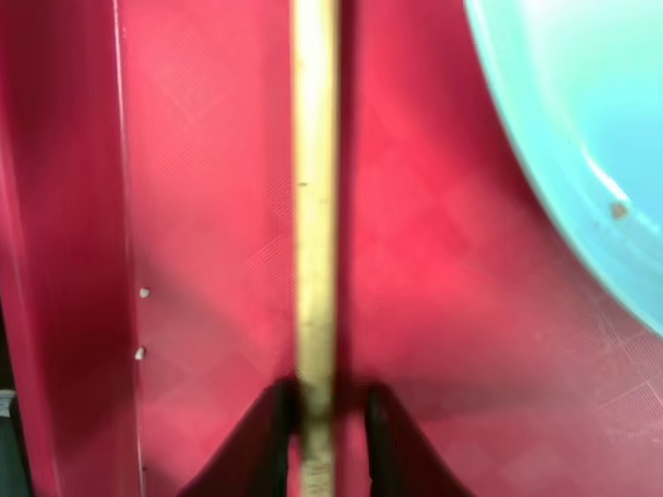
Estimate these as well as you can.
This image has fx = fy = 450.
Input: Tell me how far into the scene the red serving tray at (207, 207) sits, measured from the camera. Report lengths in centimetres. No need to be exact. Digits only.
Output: 8
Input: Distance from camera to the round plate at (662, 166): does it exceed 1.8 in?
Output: Yes
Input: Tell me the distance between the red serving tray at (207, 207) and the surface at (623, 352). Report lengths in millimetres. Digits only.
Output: 92
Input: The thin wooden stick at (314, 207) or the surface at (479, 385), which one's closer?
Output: thin wooden stick at (314, 207)
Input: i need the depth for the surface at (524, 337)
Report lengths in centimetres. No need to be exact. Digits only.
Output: 10
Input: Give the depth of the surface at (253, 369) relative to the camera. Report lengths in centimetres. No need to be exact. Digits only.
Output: 10
